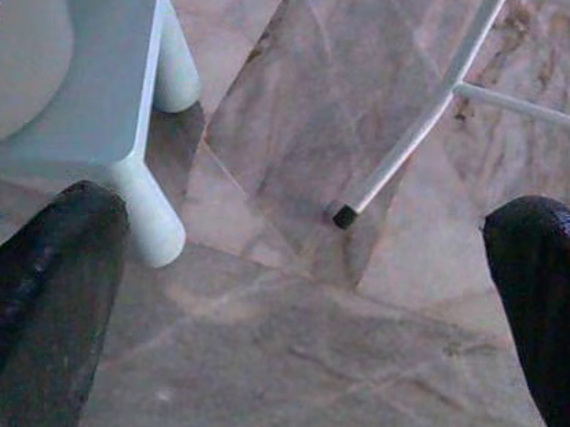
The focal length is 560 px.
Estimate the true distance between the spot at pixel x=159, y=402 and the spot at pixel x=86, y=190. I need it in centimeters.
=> 68.6 cm.
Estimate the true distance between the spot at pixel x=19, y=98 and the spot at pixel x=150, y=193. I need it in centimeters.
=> 18.1 cm.
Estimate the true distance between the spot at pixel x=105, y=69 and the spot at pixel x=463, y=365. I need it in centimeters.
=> 59.7 cm.
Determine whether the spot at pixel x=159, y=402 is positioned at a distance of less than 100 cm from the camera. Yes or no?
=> Yes.
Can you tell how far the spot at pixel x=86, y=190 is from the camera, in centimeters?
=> 9.1 cm.
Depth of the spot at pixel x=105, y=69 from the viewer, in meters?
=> 0.555 m.
